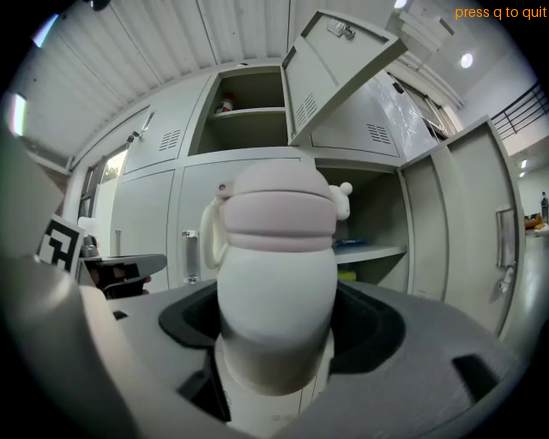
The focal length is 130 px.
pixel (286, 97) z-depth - 279 mm
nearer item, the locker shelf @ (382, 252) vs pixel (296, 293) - Pixel (296, 293)
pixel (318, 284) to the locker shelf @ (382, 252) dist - 332 mm
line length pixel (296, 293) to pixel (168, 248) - 294 mm
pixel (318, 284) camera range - 69 mm
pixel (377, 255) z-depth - 274 mm
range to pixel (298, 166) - 74 mm
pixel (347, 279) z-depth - 483 mm
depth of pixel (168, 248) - 228 mm
